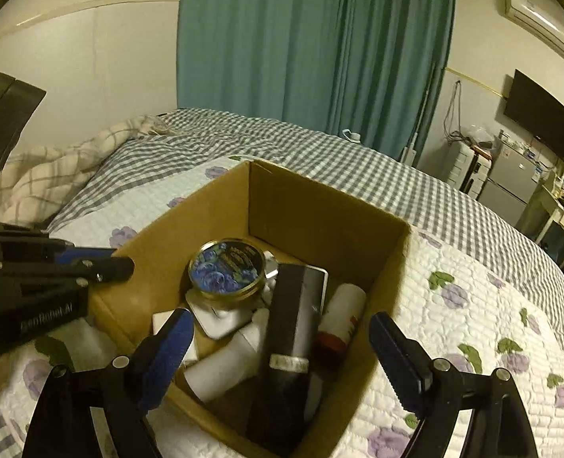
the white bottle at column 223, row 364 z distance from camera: 17.1 centimeters
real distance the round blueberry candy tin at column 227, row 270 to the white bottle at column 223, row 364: 8.6 centimeters
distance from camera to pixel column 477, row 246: 33.9 centimeters
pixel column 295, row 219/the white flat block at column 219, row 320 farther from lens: pixel column 295, row 219
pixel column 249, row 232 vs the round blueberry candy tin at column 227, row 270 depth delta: 10.5 centimeters
